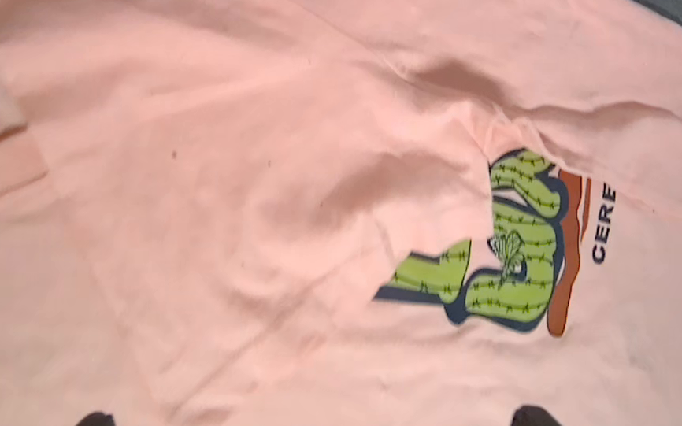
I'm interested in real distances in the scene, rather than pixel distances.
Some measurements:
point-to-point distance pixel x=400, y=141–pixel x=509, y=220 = 9.5 cm.
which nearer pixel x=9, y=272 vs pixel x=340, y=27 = Pixel x=9, y=272.
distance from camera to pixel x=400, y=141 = 27.4 cm.
